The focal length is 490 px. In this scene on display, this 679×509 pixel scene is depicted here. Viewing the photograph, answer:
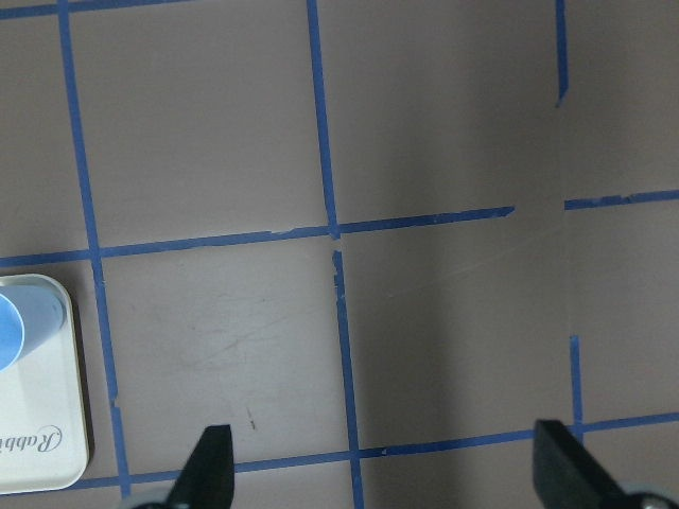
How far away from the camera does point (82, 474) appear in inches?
19.76

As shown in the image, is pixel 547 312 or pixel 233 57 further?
pixel 547 312

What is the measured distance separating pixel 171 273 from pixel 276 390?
0.162 m

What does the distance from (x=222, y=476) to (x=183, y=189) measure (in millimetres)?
399

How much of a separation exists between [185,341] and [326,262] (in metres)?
0.166

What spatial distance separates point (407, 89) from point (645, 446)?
0.460 m

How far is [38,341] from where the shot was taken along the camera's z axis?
0.447 metres

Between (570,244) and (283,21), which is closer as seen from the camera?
(283,21)

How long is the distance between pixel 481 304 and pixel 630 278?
0.525 feet

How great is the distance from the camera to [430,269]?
506 millimetres

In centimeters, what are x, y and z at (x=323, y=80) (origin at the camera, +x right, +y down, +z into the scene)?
(-1.9, -17.4, 48.5)

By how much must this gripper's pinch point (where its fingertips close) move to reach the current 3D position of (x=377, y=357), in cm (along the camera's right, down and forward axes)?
(2.4, 4.8, 35.2)

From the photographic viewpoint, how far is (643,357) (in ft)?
1.716

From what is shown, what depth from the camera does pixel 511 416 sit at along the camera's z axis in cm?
52.4

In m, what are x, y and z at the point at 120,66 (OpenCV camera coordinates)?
(-0.215, -0.185, 0.476)

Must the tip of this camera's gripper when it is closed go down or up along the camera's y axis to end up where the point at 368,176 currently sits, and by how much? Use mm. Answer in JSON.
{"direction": "up", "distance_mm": 138}

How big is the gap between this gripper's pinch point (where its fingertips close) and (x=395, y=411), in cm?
37.7

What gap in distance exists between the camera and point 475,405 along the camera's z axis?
0.521 metres

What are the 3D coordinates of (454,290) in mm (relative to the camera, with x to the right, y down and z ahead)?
(116, 35, 509)

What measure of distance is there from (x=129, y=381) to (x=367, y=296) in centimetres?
25.9

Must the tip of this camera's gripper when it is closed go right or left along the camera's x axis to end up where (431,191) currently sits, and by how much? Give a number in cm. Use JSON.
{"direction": "right", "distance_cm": 7.7}

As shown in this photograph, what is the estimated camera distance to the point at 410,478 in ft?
1.727

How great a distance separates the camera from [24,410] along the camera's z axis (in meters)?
0.502

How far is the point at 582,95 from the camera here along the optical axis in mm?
495
